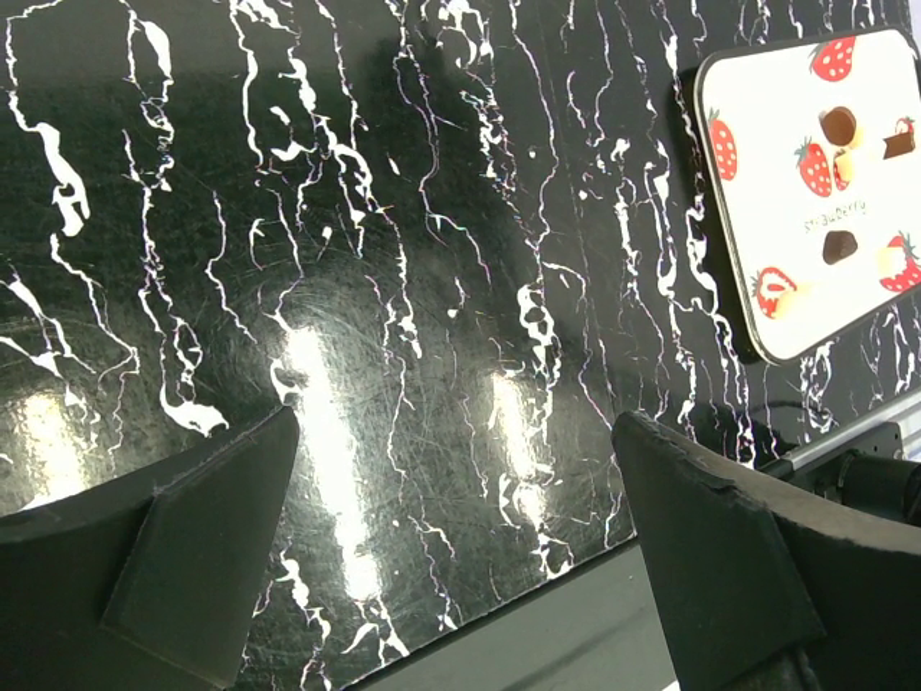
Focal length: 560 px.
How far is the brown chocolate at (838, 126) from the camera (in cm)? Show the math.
True size ≈ 3.8 cm
Edge pixels: (838, 107), (838, 146)
Size in pixels = 146 − 107 = 39 px
Depth = focal length × true size / size in pixels = 560 × 3.8 / 39 = 54.6 cm
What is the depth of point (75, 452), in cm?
26.5
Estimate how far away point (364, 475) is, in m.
0.330
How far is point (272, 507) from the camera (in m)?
0.132
